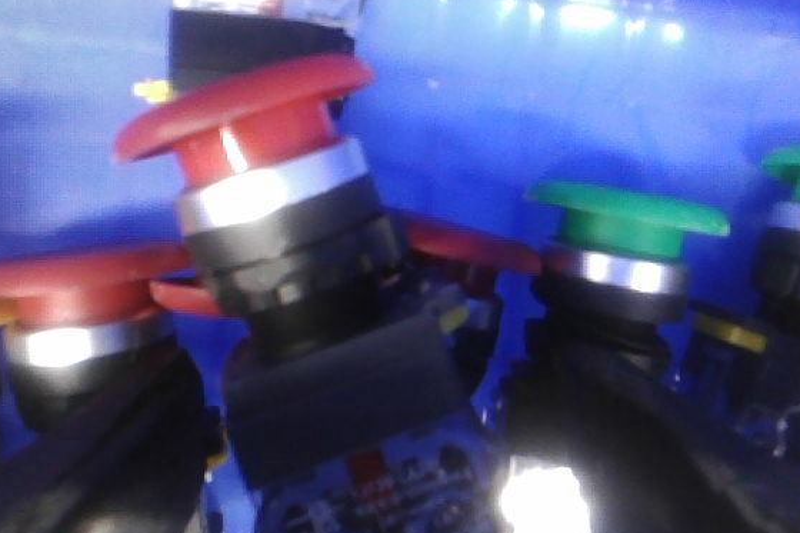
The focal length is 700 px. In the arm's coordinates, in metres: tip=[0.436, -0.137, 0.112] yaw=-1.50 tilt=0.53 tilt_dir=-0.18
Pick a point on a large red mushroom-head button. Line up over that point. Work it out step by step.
Large red mushroom-head button: pixel (262, 117)
Going straight down, the gripper lands at: (376, 439)
Offset right in the picture ≈ -0.021 m
Offset up in the picture ≈ 0.045 m
Picture right, in the arm's axes = (cos(yaw), sin(yaw)) = (cos(-1.50), sin(-1.50)) = (0.071, -0.997)
Picture up, in the arm's axes = (-sin(yaw), cos(yaw)) = (0.997, 0.071)
Move = offset right × picture right + offset up × picture up = -0.021 × (0.071, -0.997) + 0.045 × (0.997, 0.071) = (0.043, 0.024) m
Target = tip + move = (0.436, -0.137) + (0.043, 0.024) = (0.479, -0.113) m
Length of the move = √(0.043² + 0.024²) = 0.049 m
Lined up to begin with (within 0.02 m)? 0.049 ≥ 0.02, so no
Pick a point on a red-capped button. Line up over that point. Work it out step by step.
Red-capped button: pixel (475, 255)
Going straight down, the gripper lands at: (376, 439)
Offset right in the picture ≈ 0.015 m
Offset up in the picture ≈ 0.031 m
Picture right, in the arm's axes = (cos(yaw), sin(yaw)) = (cos(-1.50), sin(-1.50)) = (0.071, -0.997)
Picture up, in the arm's axes = (-sin(yaw), cos(yaw)) = (0.997, 0.071)
Move = offset right × picture right + offset up × picture up = 0.015 × (0.071, -0.997) + 0.031 × (0.997, 0.071) = (0.032, -0.013) m
Target = tip + move = (0.436, -0.137) + (0.032, -0.013) = (0.468, -0.150) m
Length of the move = √(0.032² + (-0.013)²) = 0.035 m
Lined up to begin with (within 0.02 m)? 0.035 ≥ 0.02, so no
